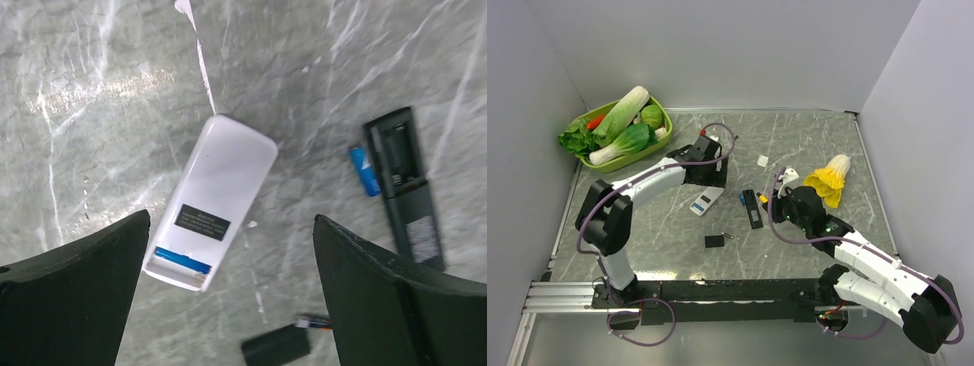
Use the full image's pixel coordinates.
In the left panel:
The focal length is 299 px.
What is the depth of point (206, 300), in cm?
25.5
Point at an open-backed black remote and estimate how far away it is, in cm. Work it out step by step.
Position in the image: (403, 200)
Opposite edges: (383, 198), (430, 188)
Span in pixels = sqrt((430 - 383)^2 + (198 - 188)^2) = 48 px
Real span ≈ 3.7 cm
Distance = focal length * real span / span in pixels = 299 * 3.7 / 48 = 23.0 cm
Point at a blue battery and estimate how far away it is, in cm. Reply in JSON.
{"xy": [366, 169], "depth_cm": 22.5}
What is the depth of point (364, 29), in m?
0.20
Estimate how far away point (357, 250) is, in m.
0.10
